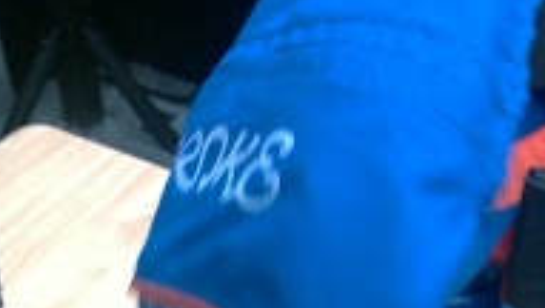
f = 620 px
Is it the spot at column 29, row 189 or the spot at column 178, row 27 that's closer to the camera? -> The spot at column 29, row 189 is closest.
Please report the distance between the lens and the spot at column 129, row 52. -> Somewhere near 1.77 m.
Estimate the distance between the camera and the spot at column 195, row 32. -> Its depth is about 1.61 m.
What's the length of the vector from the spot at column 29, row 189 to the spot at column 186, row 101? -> 1.27 m or so.
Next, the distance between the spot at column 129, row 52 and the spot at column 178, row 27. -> They're about 0.22 m apart.
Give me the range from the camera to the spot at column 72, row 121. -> That's 1.64 m.
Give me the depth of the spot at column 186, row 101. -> Around 1.78 m.
